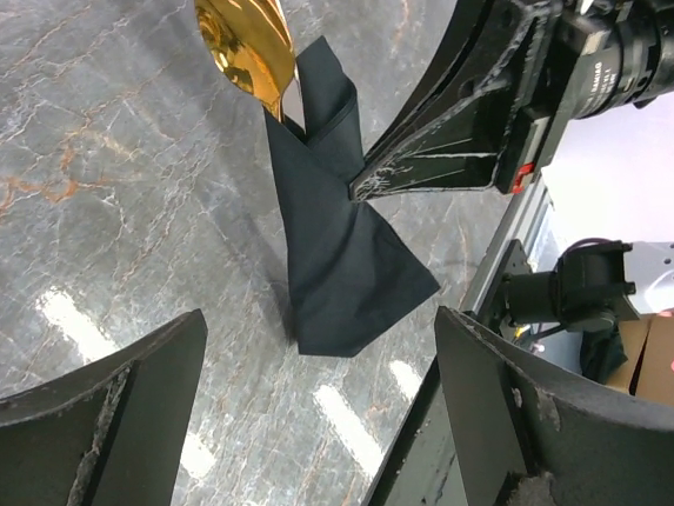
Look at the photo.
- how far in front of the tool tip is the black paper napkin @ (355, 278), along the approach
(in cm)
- ~9.0 centimetres.
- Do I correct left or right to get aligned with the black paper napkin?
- Right.
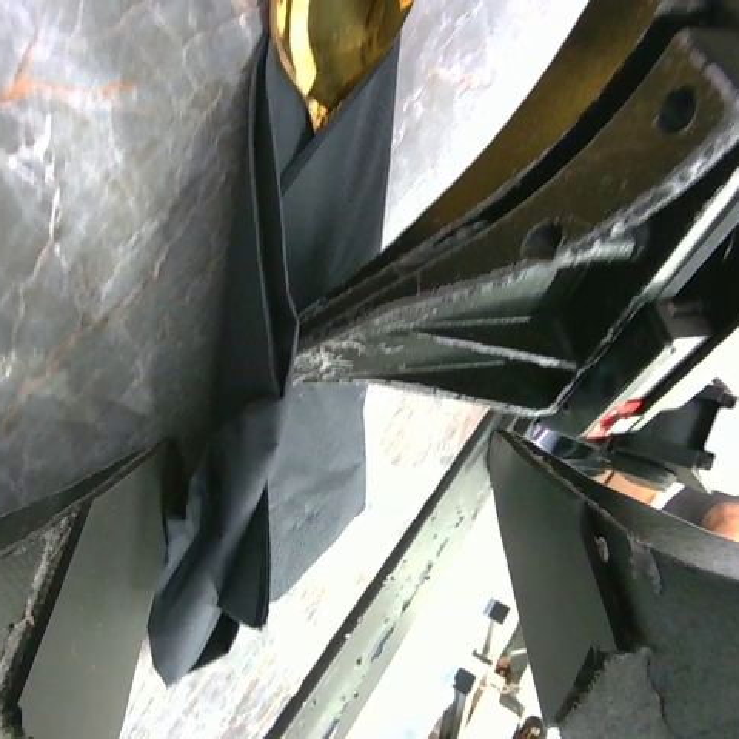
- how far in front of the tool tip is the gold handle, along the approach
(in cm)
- ~6.8 centimetres.
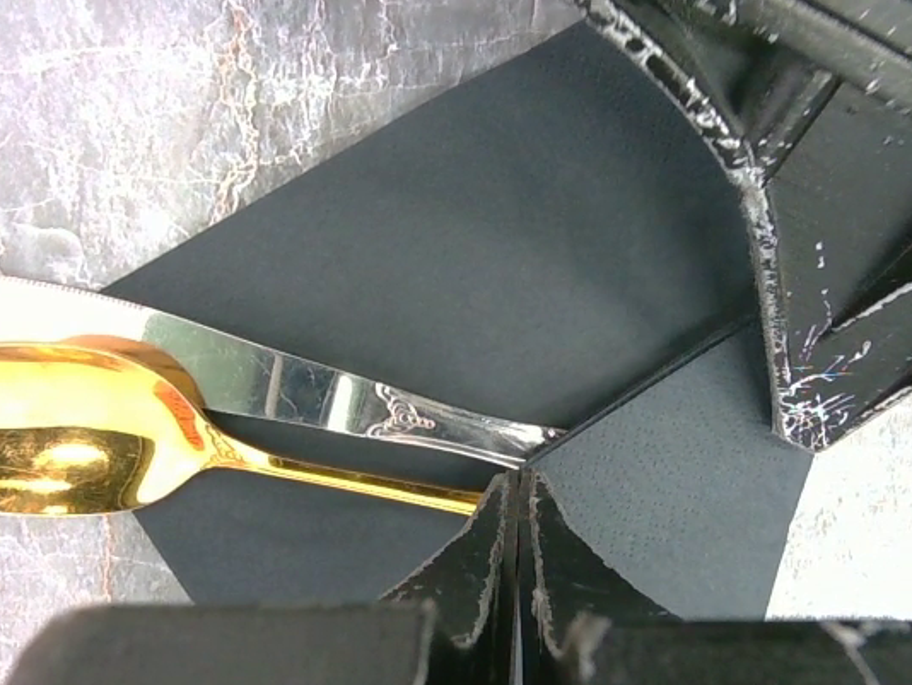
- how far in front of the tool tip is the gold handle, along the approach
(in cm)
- ~1.3 centimetres.
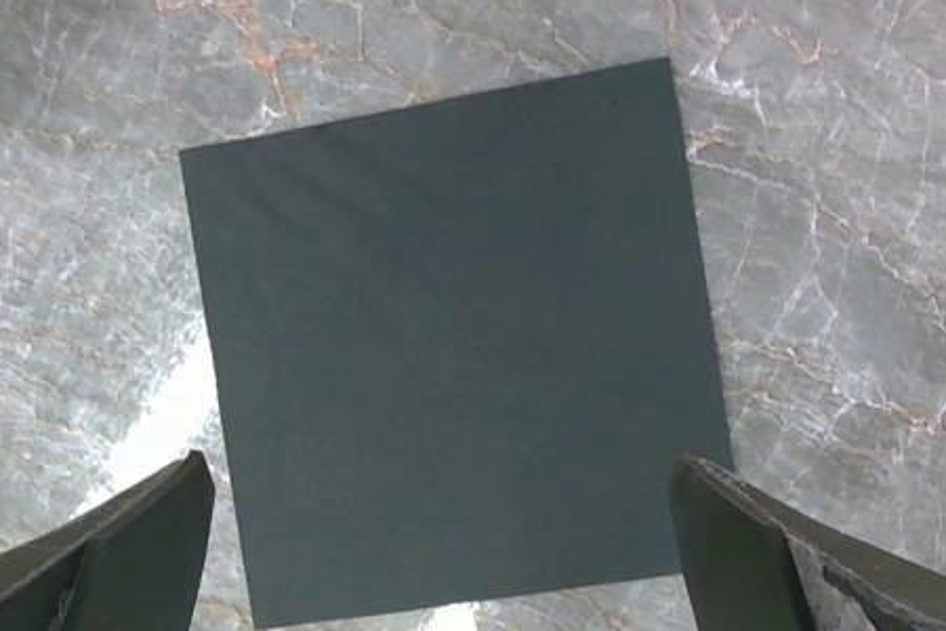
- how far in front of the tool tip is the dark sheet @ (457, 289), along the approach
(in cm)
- ~15.5 centimetres.
